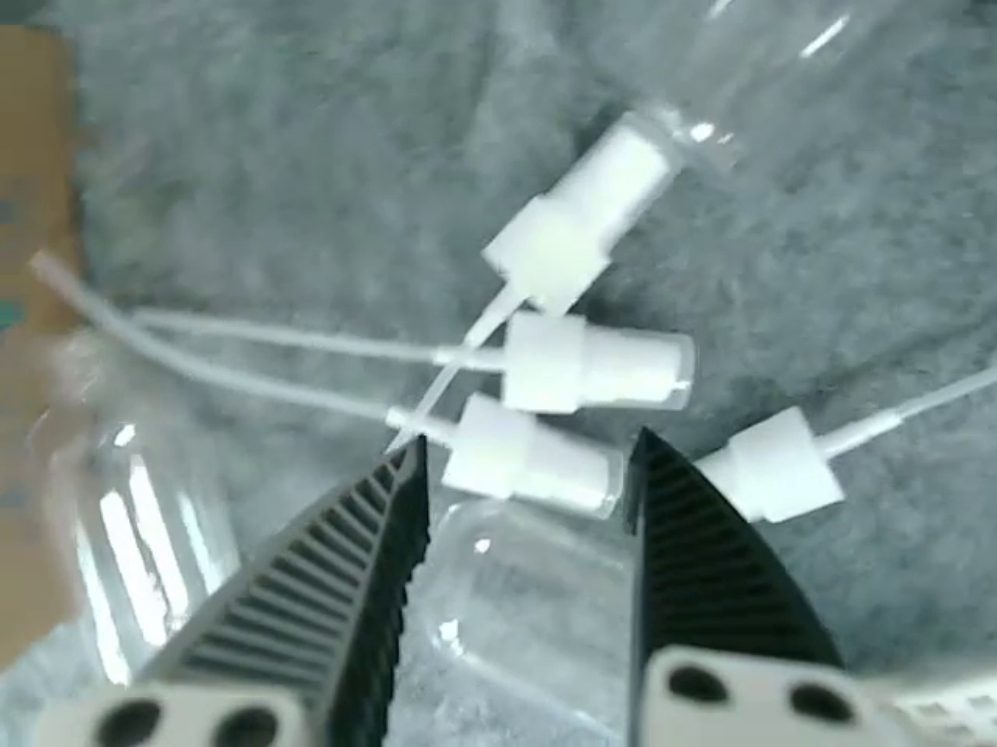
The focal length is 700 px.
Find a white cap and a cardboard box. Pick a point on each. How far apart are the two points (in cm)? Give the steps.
White cap: pixel (773, 473), depth ≈ 15.8 cm
Cardboard box: pixel (36, 73), depth ≈ 16.6 cm
Difference in the image plane ≈ 19.6 cm
Depth difference = 16.6 - 15.8 = 0.8 cm
Total distance = sqrt(difference in the image plane^2 + depth difference^2) = sqrt(19.6^2 + 0.8^2) = 19.6 cm
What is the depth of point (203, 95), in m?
0.164
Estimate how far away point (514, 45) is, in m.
0.150
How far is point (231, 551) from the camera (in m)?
0.208
